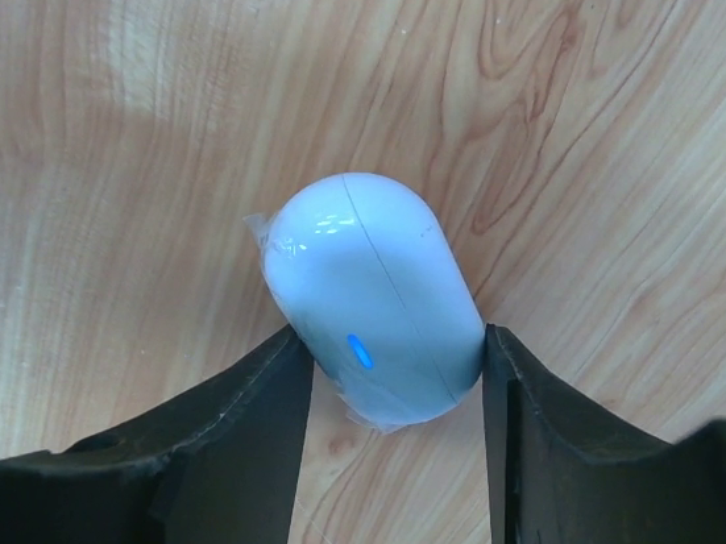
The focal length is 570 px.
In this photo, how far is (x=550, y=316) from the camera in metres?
0.153

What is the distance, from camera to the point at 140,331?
0.152 meters

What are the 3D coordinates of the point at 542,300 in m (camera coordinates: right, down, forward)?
(0.049, 0.008, 0.151)

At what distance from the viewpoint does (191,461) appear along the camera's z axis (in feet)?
0.233

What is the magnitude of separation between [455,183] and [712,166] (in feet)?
0.210

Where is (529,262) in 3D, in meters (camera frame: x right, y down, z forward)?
(0.044, -0.002, 0.145)

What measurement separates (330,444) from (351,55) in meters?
0.114

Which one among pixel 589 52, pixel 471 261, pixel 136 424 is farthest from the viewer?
pixel 471 261

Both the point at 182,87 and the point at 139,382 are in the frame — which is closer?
the point at 182,87

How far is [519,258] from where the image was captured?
5.66 inches

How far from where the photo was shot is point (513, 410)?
9.0 centimetres

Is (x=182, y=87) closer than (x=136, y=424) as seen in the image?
No

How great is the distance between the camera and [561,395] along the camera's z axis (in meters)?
0.092

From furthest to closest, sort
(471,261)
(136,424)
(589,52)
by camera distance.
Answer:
(471,261) > (589,52) > (136,424)

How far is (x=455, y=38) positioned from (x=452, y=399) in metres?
0.082

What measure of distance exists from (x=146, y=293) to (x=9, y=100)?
51 mm

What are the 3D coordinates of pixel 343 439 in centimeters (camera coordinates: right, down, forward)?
(-0.6, 5.2, 17.5)

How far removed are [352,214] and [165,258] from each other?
5.4cm

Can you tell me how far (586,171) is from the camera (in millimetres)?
132

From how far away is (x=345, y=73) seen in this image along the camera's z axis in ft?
0.392

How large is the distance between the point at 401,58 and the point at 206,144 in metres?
0.046

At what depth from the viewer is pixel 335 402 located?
16.7 centimetres
